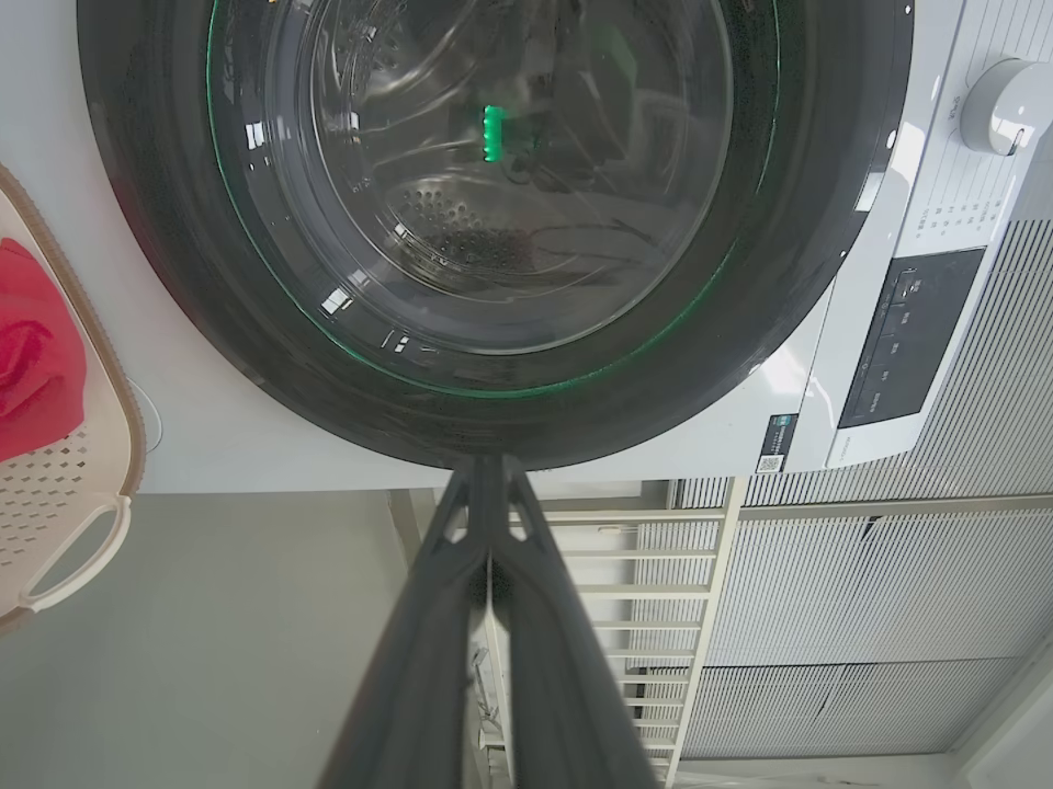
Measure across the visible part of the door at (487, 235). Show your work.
Real size ≈ 47.9 cm
Edge pixels: (136, 235), (857, 235)
Size in pixels = 857 - 136 = 721 px
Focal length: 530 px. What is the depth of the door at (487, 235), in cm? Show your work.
Depth = focal length * real size / size in pixels = 530 * 47.9 / 721 = 35.2 cm
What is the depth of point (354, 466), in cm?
52.2
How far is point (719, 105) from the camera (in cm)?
32.9
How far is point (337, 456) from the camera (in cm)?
51.6
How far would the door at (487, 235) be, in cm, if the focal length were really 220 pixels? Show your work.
Depth = focal length * real size / size in pixels = 220 * 47.9 / 721 = 14.6 cm
